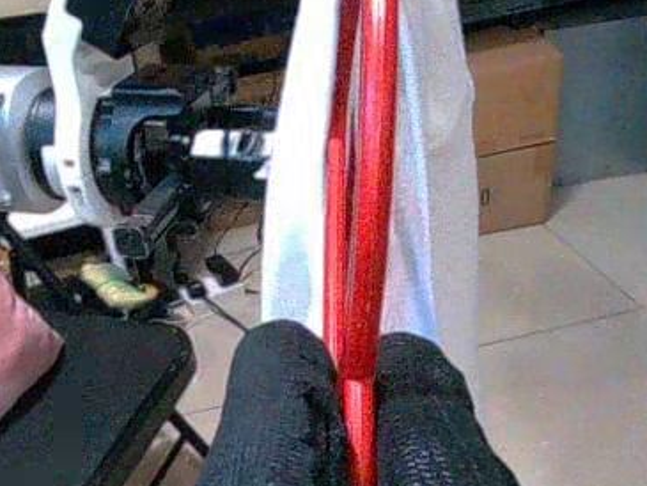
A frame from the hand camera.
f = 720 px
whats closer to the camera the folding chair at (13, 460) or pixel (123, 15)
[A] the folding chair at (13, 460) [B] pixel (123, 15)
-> B
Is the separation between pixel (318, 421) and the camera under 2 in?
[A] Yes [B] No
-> B
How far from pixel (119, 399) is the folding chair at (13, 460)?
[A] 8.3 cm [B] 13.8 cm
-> B
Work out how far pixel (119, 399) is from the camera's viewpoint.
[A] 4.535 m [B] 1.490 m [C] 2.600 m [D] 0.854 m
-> D
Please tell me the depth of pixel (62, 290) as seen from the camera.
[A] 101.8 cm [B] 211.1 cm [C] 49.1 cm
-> A
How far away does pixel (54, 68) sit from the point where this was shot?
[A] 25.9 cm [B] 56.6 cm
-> A
